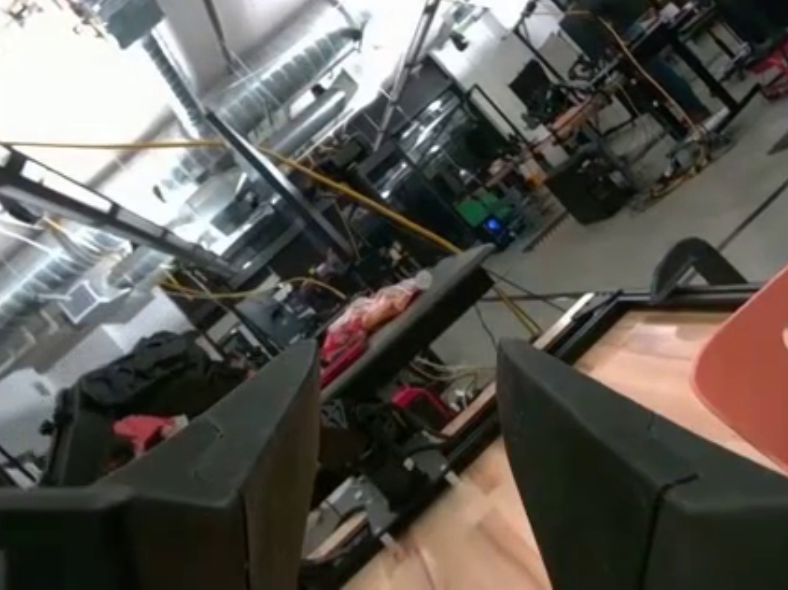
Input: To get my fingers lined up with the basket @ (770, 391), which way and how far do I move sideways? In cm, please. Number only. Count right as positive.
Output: 19.7
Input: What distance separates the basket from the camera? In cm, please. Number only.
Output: 30.4
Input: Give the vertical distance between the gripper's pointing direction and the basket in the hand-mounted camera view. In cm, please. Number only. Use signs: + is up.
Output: -11.5
